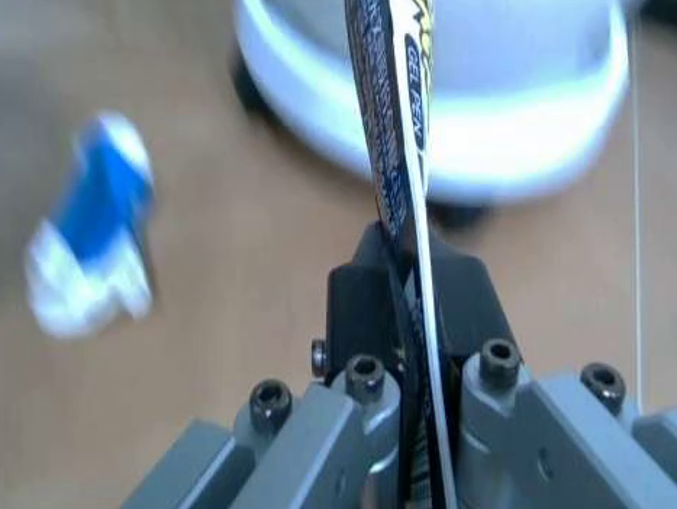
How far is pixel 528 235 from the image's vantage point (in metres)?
0.47

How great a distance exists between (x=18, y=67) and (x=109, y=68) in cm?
9.9

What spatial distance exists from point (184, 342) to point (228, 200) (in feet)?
0.41

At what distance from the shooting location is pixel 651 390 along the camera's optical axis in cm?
39.0

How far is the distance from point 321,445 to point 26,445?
0.33m

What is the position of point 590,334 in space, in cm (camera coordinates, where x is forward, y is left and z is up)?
(41.6, -22.8, -5.4)

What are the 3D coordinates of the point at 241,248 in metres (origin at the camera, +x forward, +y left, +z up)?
(0.428, 0.088, 0.004)

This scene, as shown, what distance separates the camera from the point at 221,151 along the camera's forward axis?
0.49 metres

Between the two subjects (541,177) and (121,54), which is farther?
(121,54)

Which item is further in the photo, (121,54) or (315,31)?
(121,54)

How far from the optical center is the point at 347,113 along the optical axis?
0.37 m

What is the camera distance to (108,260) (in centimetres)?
35.5

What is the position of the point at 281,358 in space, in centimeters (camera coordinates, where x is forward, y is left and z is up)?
(37.3, 4.4, -6.2)

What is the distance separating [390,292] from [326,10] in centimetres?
27.5

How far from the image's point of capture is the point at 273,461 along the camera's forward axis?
0.07m

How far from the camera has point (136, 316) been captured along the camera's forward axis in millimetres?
379

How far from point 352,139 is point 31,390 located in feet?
0.90

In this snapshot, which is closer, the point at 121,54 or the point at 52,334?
the point at 52,334

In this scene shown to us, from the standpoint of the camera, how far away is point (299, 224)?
0.45 metres

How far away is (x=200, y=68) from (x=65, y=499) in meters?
0.40

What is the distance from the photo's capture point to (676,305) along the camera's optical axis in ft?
1.46

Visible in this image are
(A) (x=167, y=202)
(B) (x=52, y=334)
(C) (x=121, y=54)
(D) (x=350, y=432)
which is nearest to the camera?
(D) (x=350, y=432)

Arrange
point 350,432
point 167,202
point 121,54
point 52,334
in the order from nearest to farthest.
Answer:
point 350,432, point 52,334, point 167,202, point 121,54
